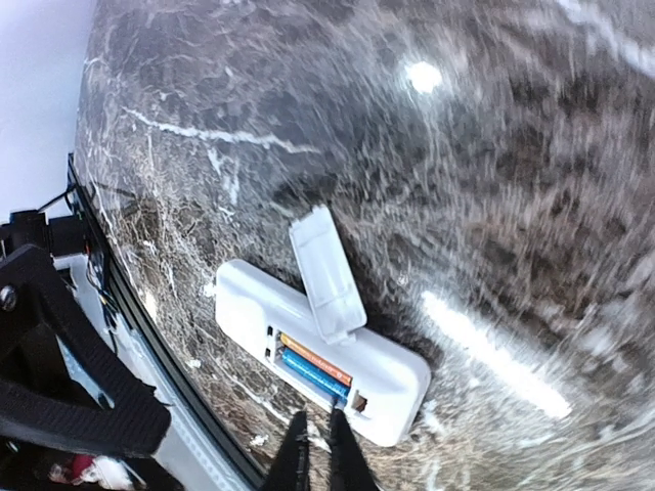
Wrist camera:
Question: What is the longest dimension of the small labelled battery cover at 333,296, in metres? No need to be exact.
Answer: 0.06

